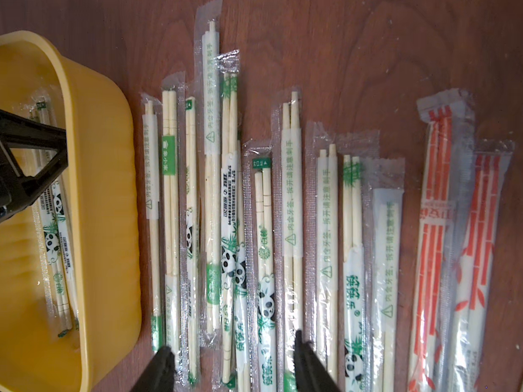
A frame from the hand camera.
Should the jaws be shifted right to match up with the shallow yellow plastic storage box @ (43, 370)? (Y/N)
N
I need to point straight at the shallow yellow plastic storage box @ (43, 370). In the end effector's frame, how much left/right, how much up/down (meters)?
Left 0.166 meters, down 0.136 meters
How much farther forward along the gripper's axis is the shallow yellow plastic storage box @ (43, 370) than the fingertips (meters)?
Approx. 0.091 meters
